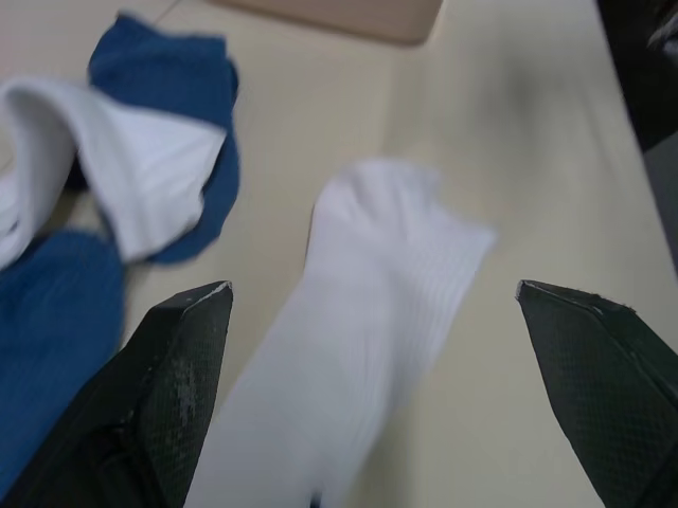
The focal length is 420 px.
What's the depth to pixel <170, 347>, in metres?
0.07 metres.

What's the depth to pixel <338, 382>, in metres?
0.18 metres.

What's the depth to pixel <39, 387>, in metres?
0.16 metres.

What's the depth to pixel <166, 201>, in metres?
0.22 metres.

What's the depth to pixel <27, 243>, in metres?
0.18 metres.

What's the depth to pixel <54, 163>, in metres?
0.18 metres.

